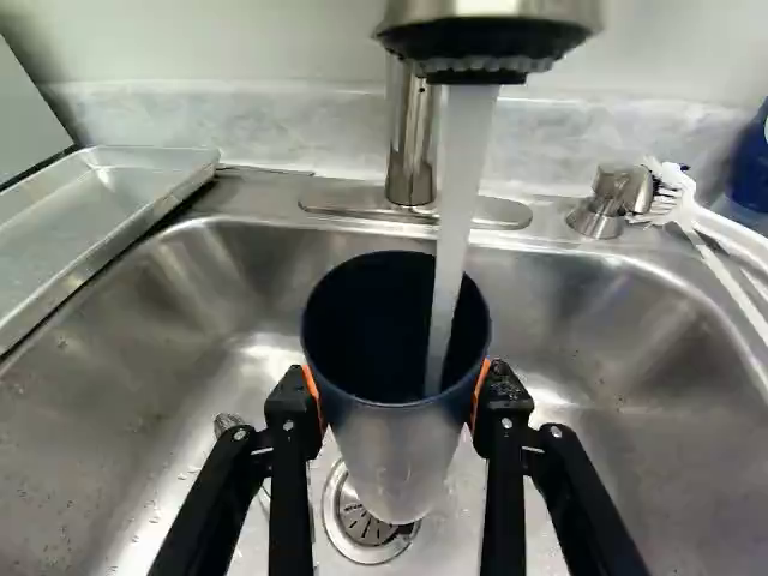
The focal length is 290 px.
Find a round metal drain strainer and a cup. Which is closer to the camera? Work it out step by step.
Round metal drain strainer: at (369, 540), depth ≈ 30.2 cm
Cup: at (366, 312), depth ≈ 15.5 cm
Depths: 15.5 < 30.2
Closer to the camera: cup
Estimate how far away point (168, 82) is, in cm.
35.7
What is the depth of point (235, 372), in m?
0.407
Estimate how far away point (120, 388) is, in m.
0.290
